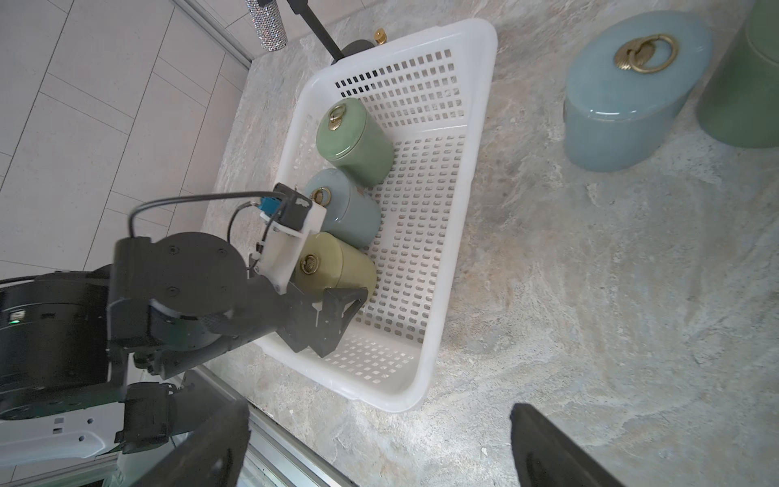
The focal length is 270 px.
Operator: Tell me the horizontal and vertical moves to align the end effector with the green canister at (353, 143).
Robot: Left: 0.035m / up: 0.052m
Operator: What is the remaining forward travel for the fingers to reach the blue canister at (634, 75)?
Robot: 0.169m
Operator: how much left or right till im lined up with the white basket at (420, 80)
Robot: Right: 0.047m
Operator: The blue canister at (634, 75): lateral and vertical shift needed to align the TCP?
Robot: Right: 0.183m / up: 0.108m
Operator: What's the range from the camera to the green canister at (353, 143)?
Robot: 0.338m
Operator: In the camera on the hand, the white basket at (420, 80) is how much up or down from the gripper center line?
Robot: Up: 0.117m
